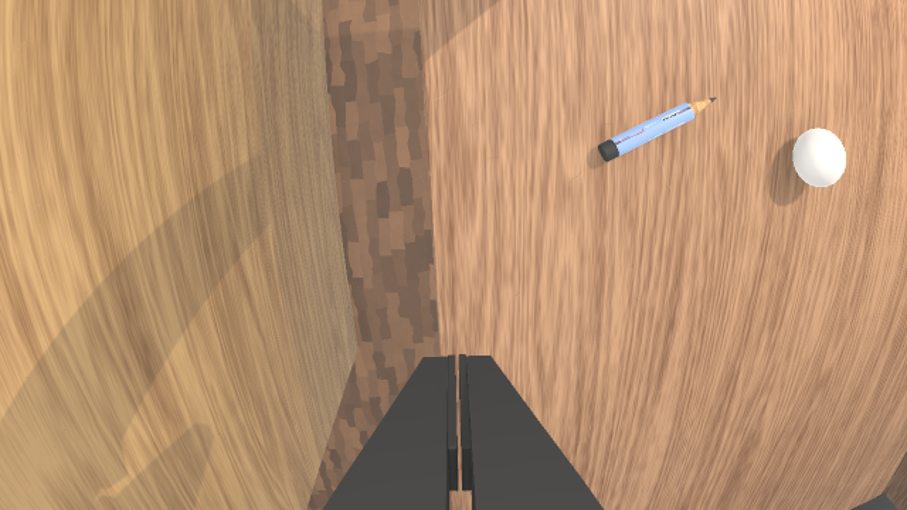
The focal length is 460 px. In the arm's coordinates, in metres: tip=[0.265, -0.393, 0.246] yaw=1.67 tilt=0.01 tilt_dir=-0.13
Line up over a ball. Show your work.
Ball: at (819, 157)
Where the gripper would land: (453, 188)
Gap right in the image ≈ 0.332 m
Gap up in the image ≈ 0.042 m
Image right, in the arm's axes = (cos(yaw), sin(yaw)) = (cos(1.67), sin(1.67)) = (-0.099, 0.995)
Image up, in the arm's axes = (-sin(yaw), cos(yaw)) = (-0.995, -0.099)
Move = gap right × image right + gap up × image up = 0.332 × (-0.099, 0.995) + 0.042 × (-0.995, -0.099) = (-0.075, 0.326) m
Target = tip + move = (0.265, -0.393) + (-0.075, 0.326) = (0.190, -0.067) m
Distance to move = √((-0.075)² + 0.326²) = 0.335 m
Already lined up (within 0.02 m)? 0.335 ≥ 0.02, so no
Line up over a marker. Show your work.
Marker: at (652, 129)
Where the gripper would land: (453, 188)
Gap right in the image ≈ 0.166 m
Gap up in the image ≈ 0.052 m
Image right, in the arm's axes = (cos(yaw), sin(yaw)) = (cos(1.67), sin(1.67)) = (-0.099, 0.995)
Image up, in the arm's axes = (-sin(yaw), cos(yaw)) = (-0.995, -0.099)
Move = gap right × image right + gap up × image up = 0.166 × (-0.099, 0.995) + 0.052 × (-0.995, -0.099) = (-0.068, 0.160) m
Target = tip + move = (0.265, -0.393) + (-0.068, 0.160) = (0.197, -0.233) m
Distance to move = √((-0.068)² + 0.160²) = 0.174 m
Already lined up (within 0.02 m)? 0.174 ≥ 0.02, so no
